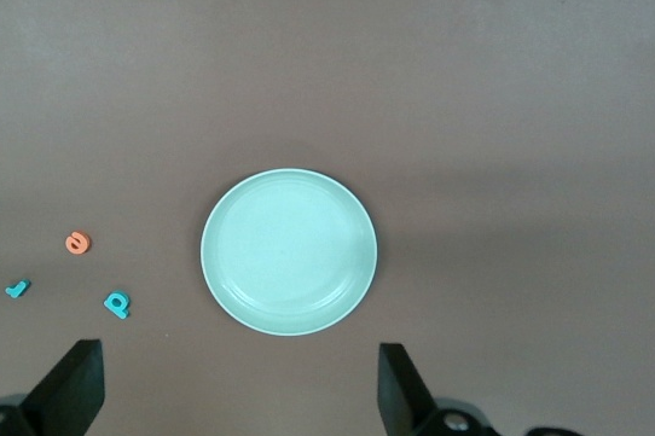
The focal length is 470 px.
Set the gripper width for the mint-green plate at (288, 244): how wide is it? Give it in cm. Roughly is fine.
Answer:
About 20 cm
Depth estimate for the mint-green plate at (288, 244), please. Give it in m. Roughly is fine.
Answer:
About 0.55 m
